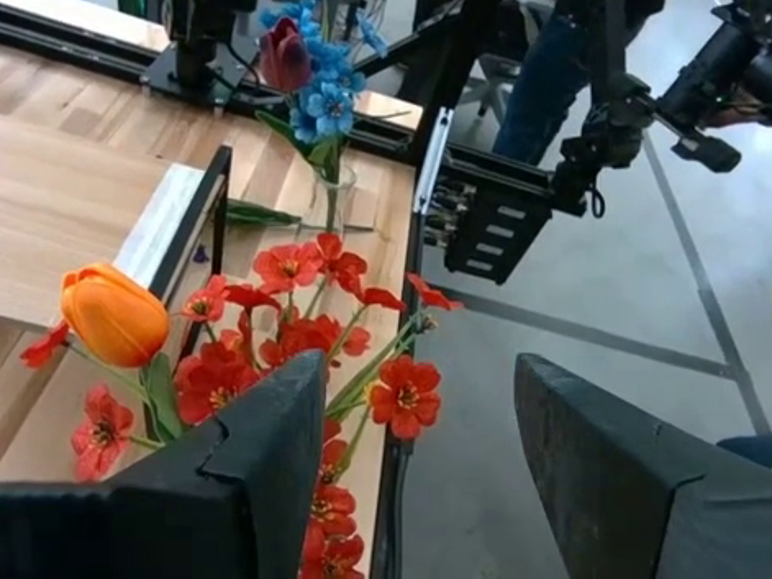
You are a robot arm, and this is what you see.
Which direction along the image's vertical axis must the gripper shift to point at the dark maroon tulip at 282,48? Up
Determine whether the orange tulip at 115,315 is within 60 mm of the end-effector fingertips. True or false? False
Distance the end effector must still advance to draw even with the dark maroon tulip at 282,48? 309 mm
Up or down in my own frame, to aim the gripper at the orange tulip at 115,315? Down
